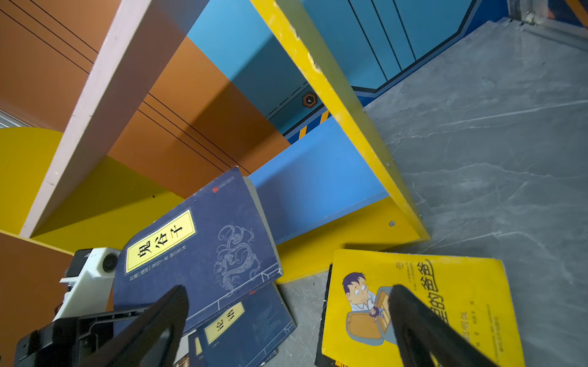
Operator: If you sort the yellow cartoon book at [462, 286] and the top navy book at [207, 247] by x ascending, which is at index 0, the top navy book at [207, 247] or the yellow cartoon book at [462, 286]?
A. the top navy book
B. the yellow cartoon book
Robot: A. the top navy book
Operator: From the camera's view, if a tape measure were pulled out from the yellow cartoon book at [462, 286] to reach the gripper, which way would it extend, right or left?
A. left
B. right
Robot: A. left
